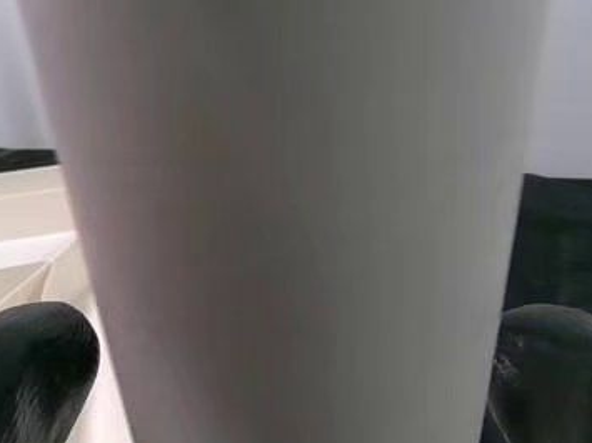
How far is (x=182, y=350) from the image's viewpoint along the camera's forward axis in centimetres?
6.0

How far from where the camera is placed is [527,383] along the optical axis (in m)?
0.084

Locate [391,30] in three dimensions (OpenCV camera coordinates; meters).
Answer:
(0.006, -0.013, 0.047)

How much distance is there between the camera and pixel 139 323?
0.199ft

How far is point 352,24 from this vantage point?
4.7 centimetres

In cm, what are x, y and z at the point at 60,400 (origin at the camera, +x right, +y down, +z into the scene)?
(-3.0, 2.2, 8.1)

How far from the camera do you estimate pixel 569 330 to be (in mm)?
85

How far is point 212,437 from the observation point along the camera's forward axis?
6.3 centimetres

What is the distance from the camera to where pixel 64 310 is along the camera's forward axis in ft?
0.302

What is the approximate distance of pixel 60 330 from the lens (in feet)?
0.277

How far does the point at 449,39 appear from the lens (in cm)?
4.9
